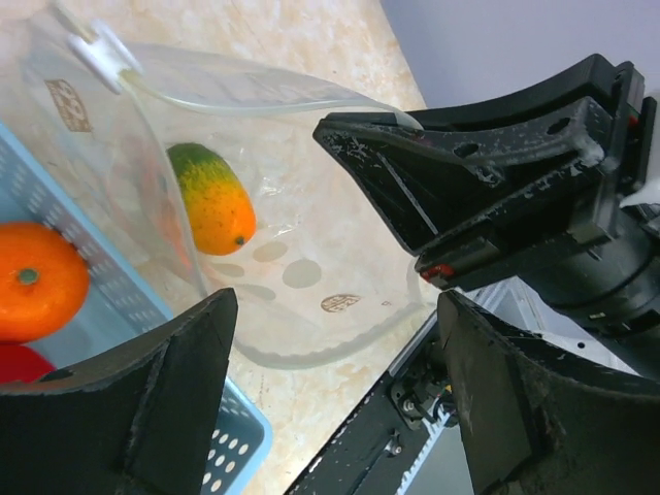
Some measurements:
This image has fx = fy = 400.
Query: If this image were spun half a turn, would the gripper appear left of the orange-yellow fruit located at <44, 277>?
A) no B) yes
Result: B)
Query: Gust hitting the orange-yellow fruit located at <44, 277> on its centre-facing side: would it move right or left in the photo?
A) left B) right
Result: A)
